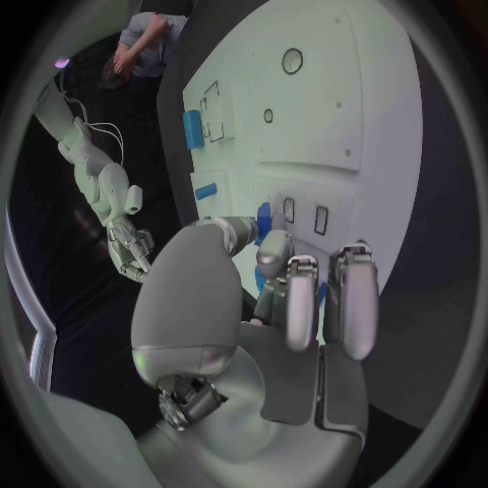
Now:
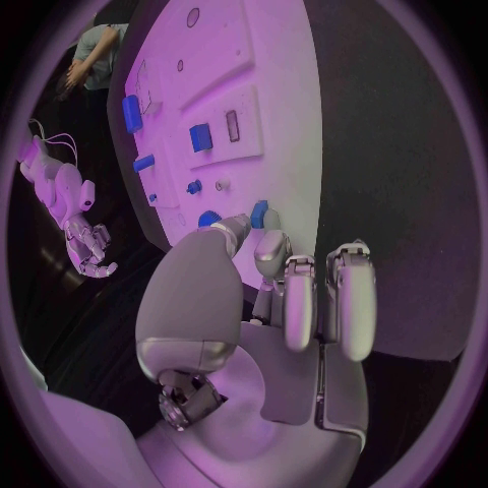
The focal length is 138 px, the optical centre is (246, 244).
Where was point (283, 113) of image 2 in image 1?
[368, 230]
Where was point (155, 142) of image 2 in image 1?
[218, 171]
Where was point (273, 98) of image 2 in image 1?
[365, 212]
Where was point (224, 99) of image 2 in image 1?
[317, 185]
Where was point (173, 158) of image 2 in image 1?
[239, 198]
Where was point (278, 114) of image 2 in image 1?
[363, 228]
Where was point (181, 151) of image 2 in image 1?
[251, 199]
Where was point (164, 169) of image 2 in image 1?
[225, 202]
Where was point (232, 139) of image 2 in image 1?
[315, 227]
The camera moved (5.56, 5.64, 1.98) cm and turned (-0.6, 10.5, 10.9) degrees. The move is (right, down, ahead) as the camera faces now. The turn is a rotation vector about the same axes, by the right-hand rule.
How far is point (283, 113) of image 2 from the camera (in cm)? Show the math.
In image 1: (368, 230)
Lens distortion: too large to triangulate
Depth ~ 9.2 cm
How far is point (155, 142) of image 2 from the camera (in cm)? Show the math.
In image 1: (218, 171)
Lens distortion: too large to triangulate
Depth ~ 18.0 cm
